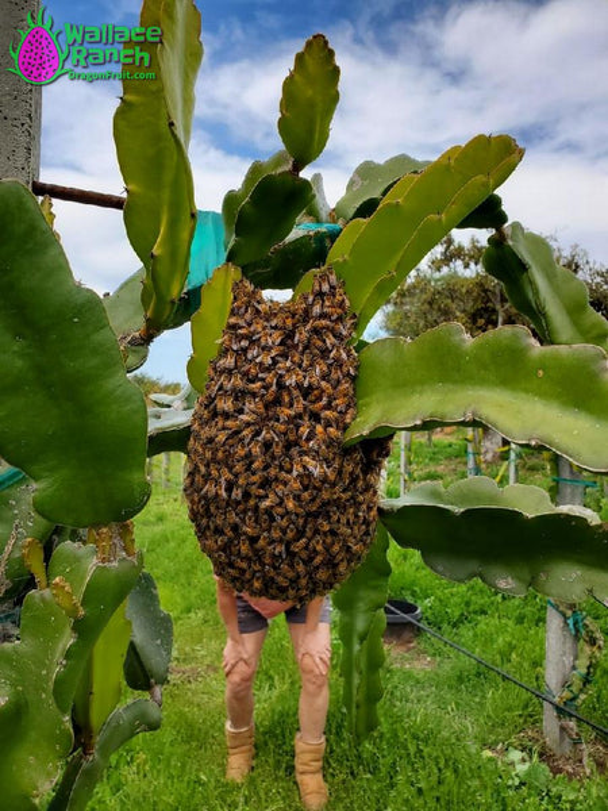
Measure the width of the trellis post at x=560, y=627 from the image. 0.12 m
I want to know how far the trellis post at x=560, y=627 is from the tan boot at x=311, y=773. 1.05 m
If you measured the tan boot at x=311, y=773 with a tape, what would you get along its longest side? 0.27 m
